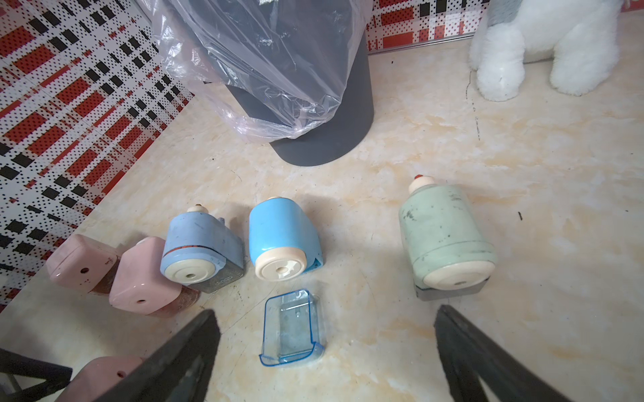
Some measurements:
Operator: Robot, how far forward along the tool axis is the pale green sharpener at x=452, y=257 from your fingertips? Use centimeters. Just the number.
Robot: 5.6
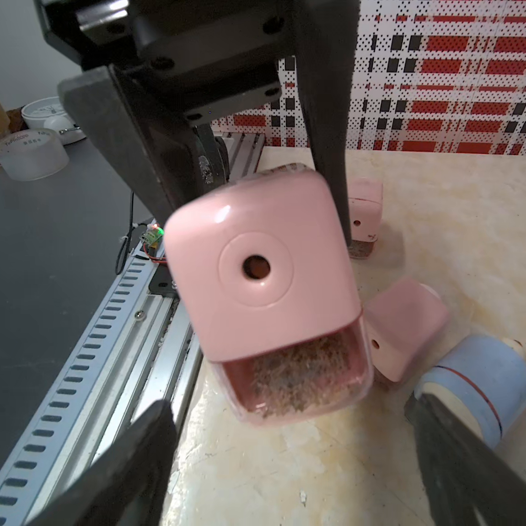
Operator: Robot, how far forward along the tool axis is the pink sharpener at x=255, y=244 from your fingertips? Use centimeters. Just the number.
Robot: 1.9
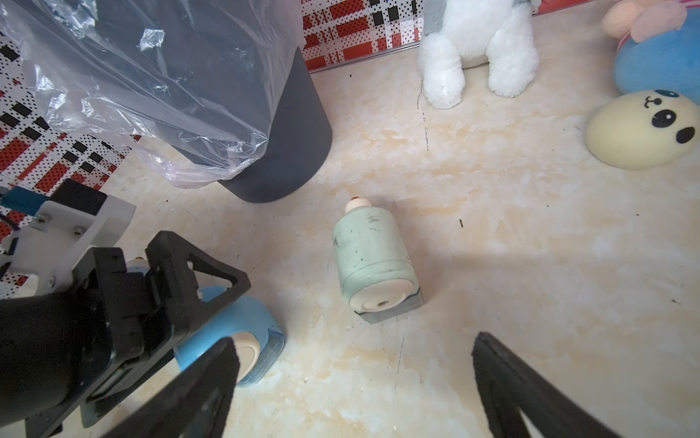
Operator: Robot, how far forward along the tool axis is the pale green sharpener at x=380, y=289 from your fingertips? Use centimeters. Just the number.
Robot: 6.6
